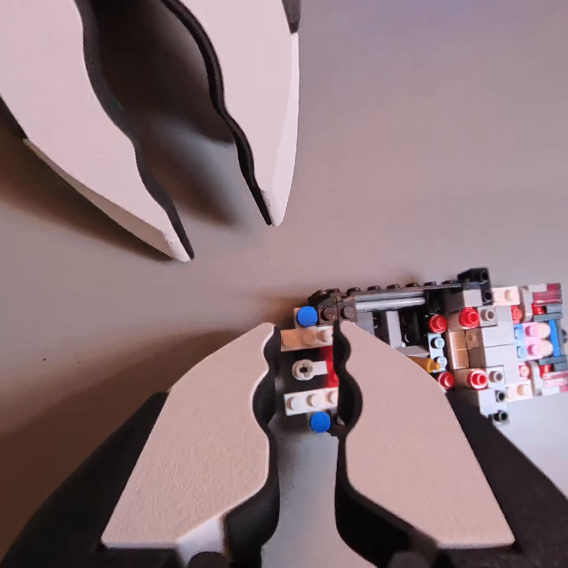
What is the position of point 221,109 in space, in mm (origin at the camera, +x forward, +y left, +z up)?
(120, 17, 47)

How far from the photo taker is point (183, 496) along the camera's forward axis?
65 millimetres

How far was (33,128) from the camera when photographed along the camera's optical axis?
112mm

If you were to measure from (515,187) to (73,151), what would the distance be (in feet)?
0.630

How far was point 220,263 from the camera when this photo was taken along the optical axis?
16.0 cm

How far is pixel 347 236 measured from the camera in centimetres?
17.4

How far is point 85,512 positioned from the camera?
6.4 cm

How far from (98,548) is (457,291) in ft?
0.472

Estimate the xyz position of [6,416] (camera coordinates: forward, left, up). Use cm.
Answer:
(13.2, 9.4, -4.6)

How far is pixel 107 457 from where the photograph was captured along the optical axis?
7.5 cm

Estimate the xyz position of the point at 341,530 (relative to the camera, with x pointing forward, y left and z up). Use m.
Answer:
(0.069, -0.011, -0.049)

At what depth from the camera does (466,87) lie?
0.670 ft

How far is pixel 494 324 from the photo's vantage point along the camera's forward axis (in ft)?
0.497

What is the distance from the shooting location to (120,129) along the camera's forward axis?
117 millimetres

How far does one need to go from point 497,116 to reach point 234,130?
149 millimetres
